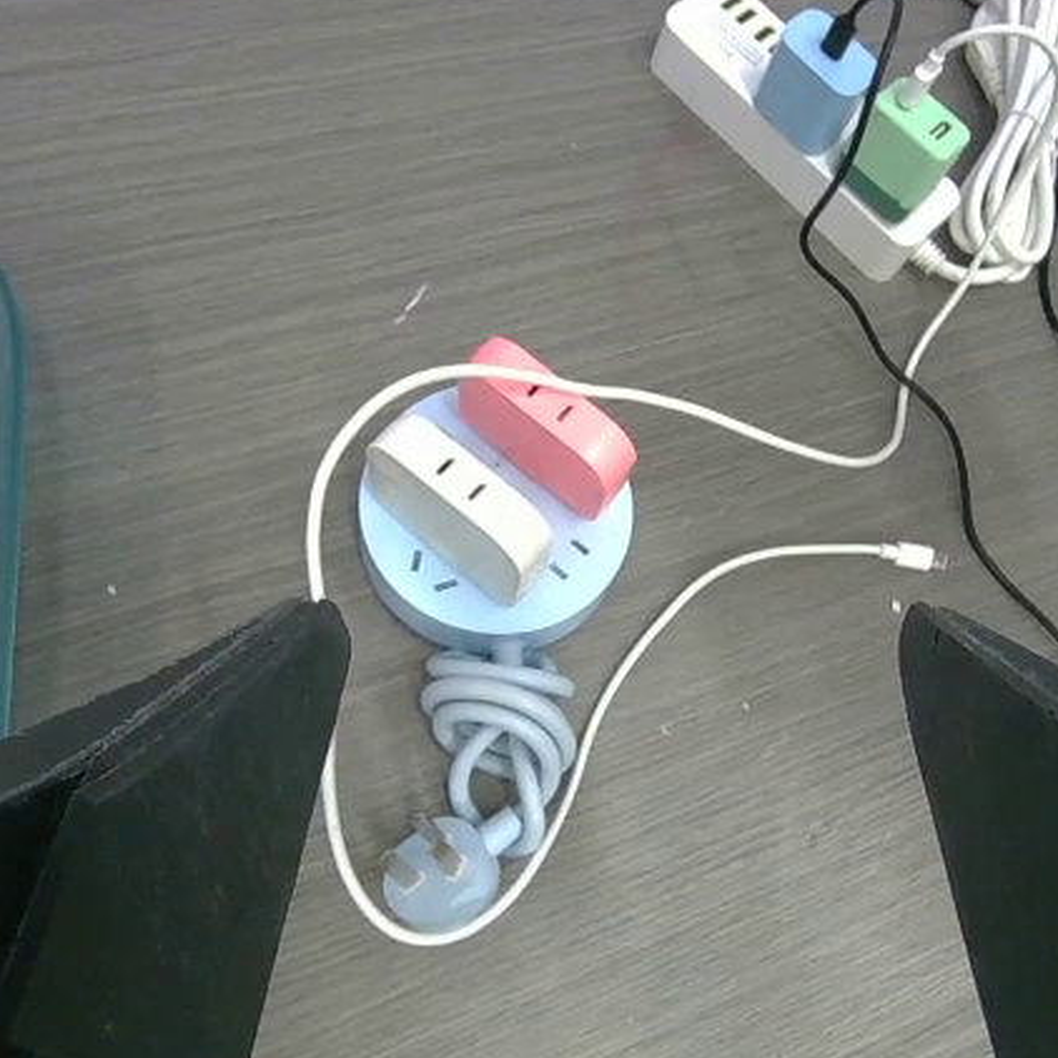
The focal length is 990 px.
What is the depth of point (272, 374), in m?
0.389
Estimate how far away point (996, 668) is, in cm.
11.5
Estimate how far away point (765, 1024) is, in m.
0.355
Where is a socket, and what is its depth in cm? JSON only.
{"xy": [720, 33], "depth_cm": 45.1}
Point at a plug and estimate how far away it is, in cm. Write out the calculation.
Pixel: (434, 490)
Edges: (376, 440), (540, 573)
Span in the image = sqrt((540 - 376)**2 + (573 - 440)**2) = 211 px
Real span ~ 6.4 cm
Distance from the camera = focal length * real span / span in the image = 990 * 6.4 / 211 = 30.0 cm
